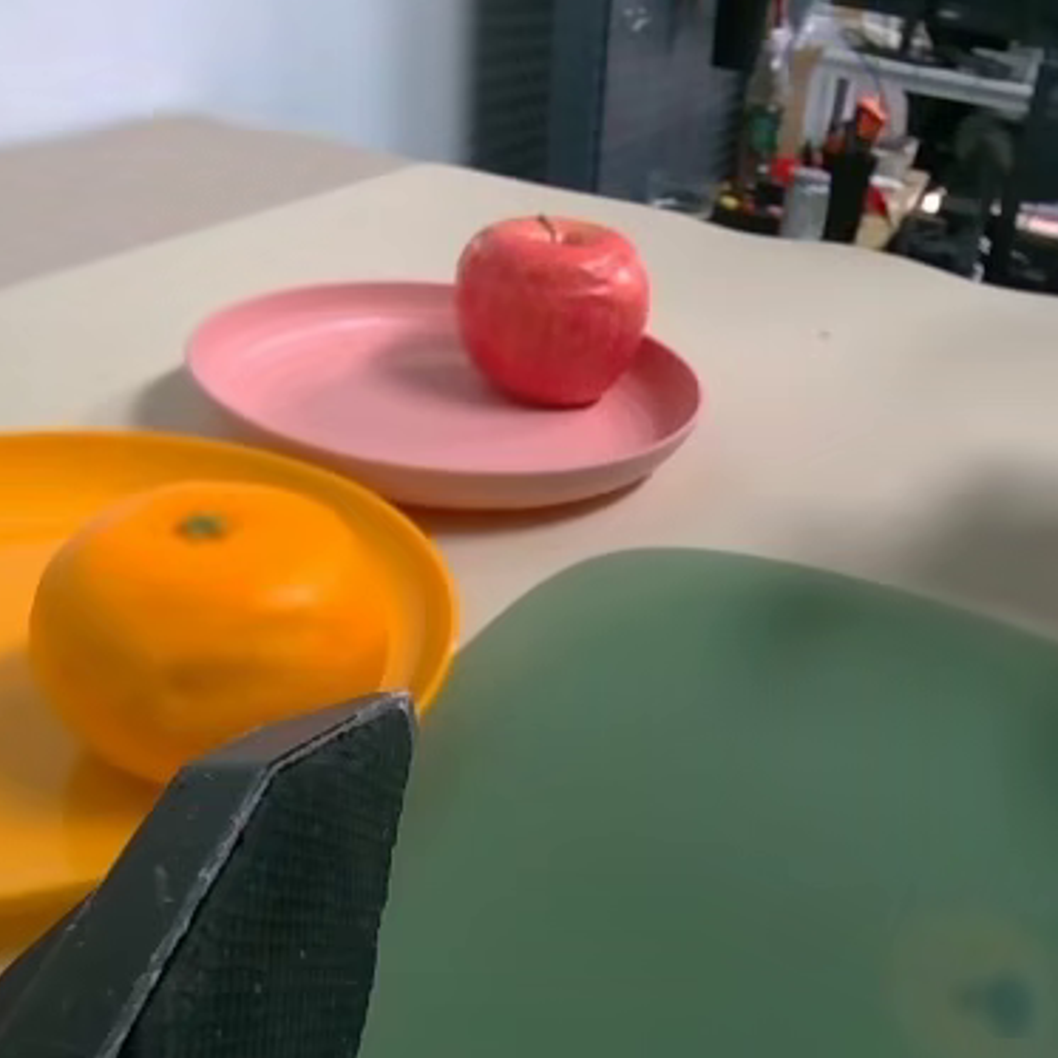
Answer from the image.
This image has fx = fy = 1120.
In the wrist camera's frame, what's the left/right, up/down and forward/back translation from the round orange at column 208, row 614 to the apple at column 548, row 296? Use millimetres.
Right: 44 mm, up: 126 mm, forward: 200 mm
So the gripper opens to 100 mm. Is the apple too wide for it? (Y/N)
N
